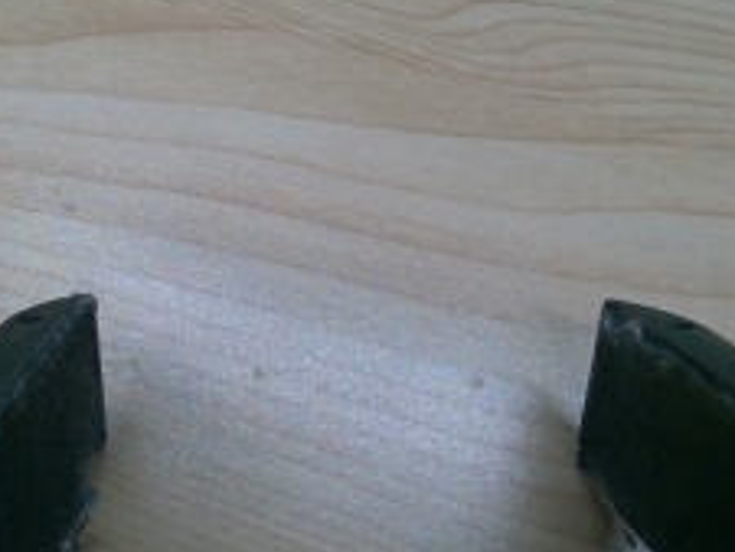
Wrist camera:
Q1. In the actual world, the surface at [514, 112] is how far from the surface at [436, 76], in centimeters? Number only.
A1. 1.7

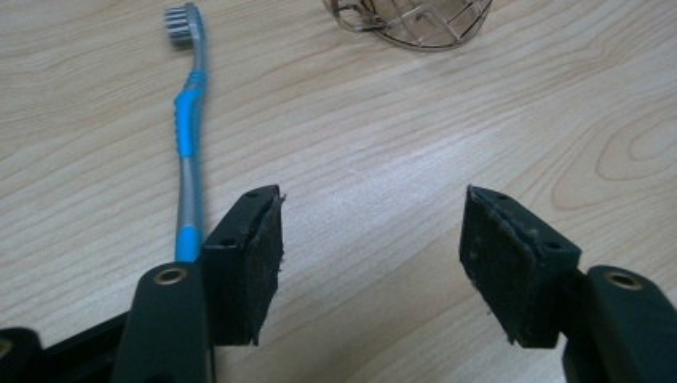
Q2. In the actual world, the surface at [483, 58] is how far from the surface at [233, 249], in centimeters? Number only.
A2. 17.6

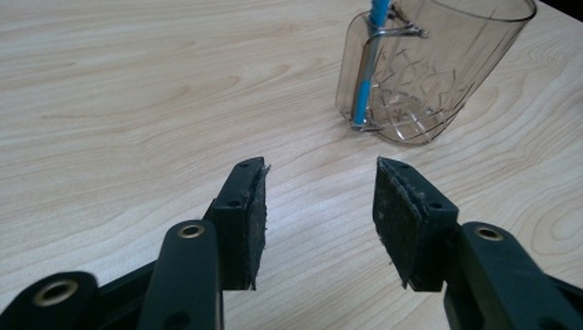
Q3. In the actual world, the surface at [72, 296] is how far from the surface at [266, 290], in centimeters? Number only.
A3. 11.1

